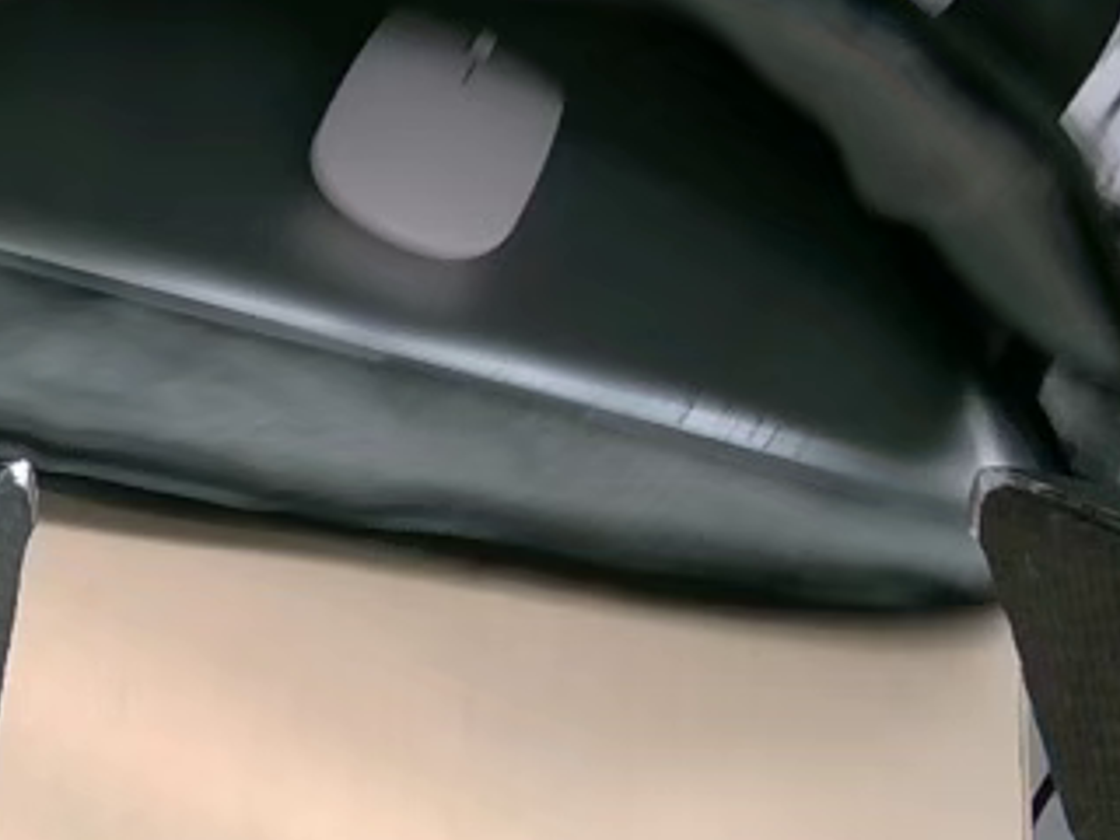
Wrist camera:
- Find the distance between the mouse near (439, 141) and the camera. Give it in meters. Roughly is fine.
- About 0.34m.
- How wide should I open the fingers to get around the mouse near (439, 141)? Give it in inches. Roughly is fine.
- About 2in.
